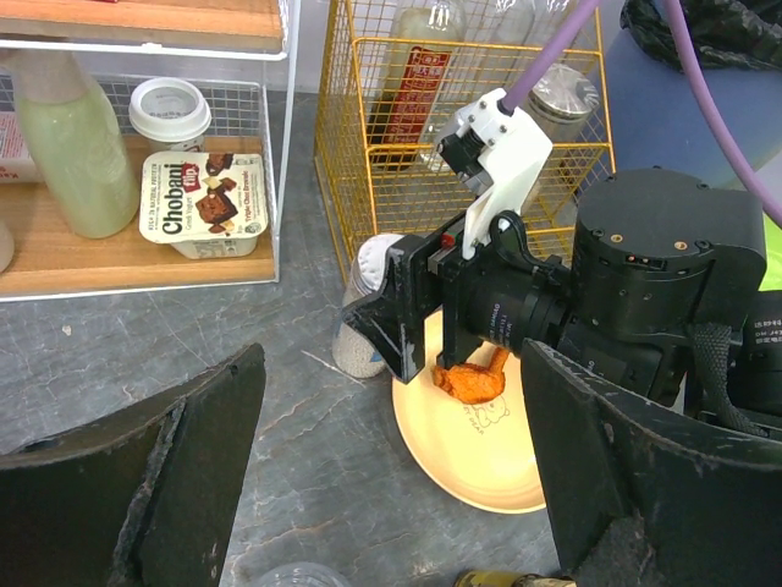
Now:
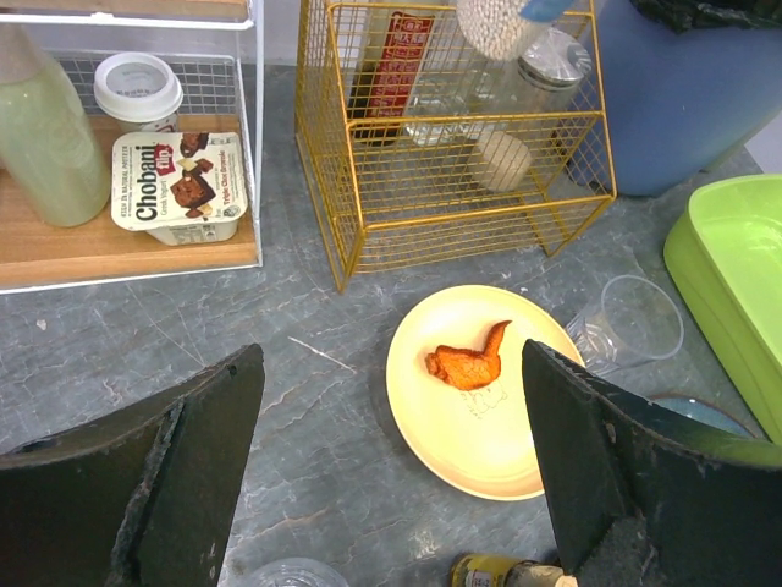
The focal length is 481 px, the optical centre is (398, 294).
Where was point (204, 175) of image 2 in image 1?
[228, 193]
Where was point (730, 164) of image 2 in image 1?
hidden
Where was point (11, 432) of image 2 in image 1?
[33, 432]
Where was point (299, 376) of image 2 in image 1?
[311, 388]
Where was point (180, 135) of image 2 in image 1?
[206, 155]
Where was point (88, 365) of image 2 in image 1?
[109, 370]
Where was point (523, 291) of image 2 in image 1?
hidden
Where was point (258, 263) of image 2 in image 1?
[275, 278]
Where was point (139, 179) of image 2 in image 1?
[167, 195]
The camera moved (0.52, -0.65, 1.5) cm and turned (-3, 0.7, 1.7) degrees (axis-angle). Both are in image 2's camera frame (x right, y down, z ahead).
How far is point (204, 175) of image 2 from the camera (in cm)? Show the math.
Same point in image 1: (228, 193)
Lens distortion: small
Corrected for the turn = (228, 193) rotated by (3, -0.7, -1.7) degrees = (216, 171)
Disparity in x = 216 - 204 = 12 px
Pixels from centre = 216 - 398 = -182 px
Depth = (focal length * move right - pixels from centre * move ahead) / disparity = (481 * 0.52 - (-182) * 1.5) / 12 = (250.12 - (-273)) / 12 = 523.12 / 12 = 43.6 cm
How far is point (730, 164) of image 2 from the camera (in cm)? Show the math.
Same point in image 1: hidden, so can't triangulate
Estimated depth ≈ 73.4 cm
